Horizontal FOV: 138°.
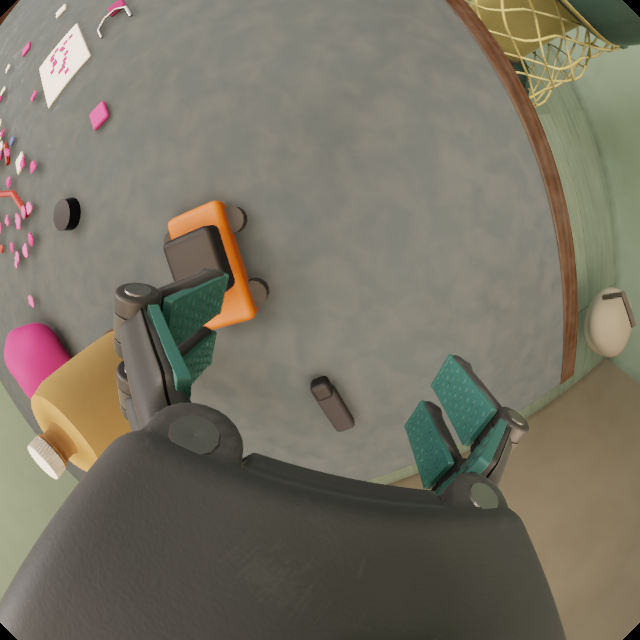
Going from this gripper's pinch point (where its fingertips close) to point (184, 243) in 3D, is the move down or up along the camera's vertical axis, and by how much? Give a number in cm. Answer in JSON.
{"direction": "up", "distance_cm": 10.5}

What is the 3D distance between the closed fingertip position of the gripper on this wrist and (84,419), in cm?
22.5

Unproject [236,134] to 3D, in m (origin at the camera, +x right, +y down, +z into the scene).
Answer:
(-0.108, -0.240, 0.273)

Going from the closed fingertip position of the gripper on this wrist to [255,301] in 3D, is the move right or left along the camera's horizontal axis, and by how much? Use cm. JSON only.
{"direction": "left", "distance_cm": 8.8}

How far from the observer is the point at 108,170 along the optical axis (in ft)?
0.904

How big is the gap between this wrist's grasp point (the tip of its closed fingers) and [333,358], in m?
0.266

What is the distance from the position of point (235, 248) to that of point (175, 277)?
8.2cm

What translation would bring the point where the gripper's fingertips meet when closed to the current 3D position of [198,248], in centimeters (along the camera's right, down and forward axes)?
(-13.6, -9.8, 13.5)

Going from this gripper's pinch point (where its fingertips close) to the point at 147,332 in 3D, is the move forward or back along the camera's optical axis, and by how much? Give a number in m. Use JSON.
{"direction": "back", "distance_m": 0.072}

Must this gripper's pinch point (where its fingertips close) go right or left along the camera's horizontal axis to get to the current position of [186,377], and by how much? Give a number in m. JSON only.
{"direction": "left", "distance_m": 0.030}

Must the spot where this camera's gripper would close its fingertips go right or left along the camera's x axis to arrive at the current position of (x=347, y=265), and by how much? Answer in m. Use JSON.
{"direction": "right", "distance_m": 0.032}

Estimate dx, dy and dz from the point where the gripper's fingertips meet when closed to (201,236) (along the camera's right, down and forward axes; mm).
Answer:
(-132, -110, 130)

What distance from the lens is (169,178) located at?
0.290 m

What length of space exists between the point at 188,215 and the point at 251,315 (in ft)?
0.497

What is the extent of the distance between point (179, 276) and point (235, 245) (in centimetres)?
8.0

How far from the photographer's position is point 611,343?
0.748 m

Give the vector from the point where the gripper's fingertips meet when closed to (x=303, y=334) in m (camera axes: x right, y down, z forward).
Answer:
(-0.027, 0.001, 0.248)

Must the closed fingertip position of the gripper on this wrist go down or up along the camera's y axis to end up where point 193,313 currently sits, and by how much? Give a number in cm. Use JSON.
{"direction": "up", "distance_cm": 2.2}

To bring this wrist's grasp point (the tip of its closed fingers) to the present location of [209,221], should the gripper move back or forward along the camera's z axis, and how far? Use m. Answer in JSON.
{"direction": "forward", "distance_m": 0.156}

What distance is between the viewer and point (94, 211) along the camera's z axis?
298 mm
